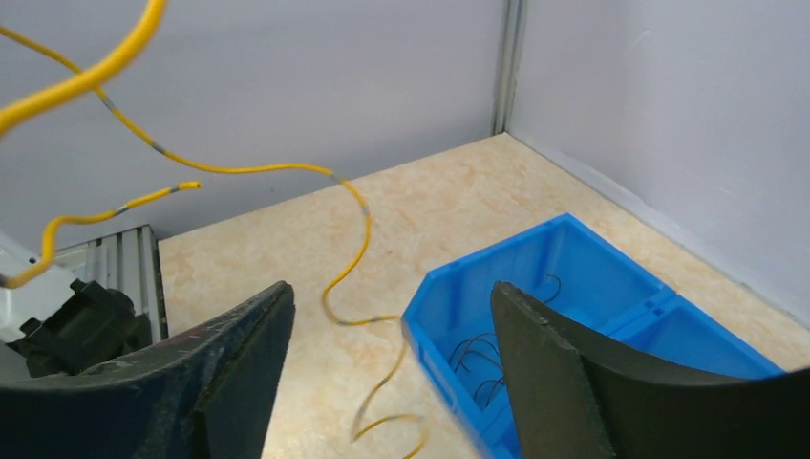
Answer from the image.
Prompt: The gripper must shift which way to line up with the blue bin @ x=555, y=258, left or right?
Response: right

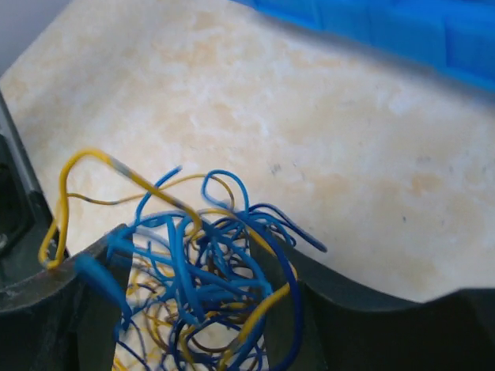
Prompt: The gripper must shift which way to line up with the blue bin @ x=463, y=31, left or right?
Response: right

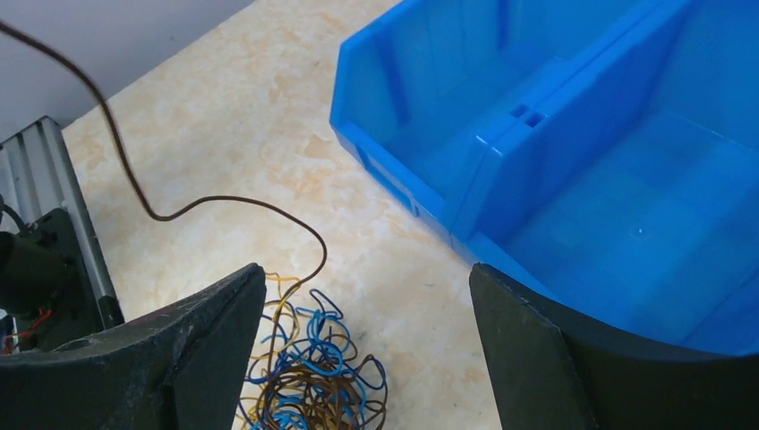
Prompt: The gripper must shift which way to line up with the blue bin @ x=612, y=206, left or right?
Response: right

